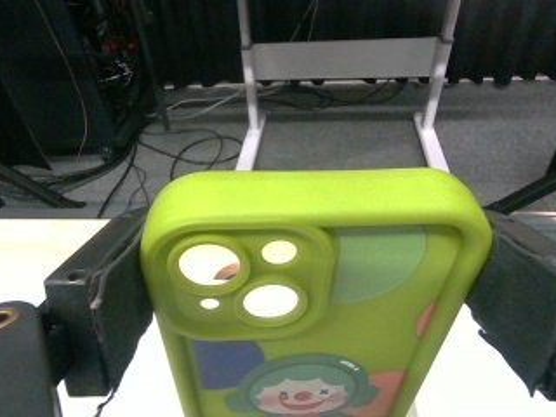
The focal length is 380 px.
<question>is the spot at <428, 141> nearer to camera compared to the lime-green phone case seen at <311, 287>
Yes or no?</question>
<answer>No</answer>
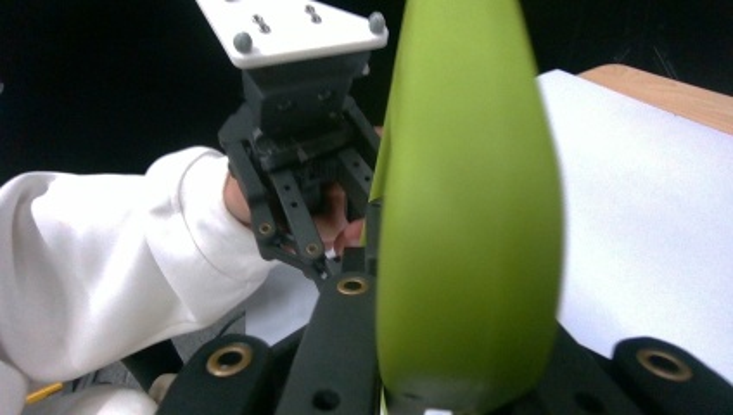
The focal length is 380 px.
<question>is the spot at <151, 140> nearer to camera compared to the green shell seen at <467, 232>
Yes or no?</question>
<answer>No</answer>
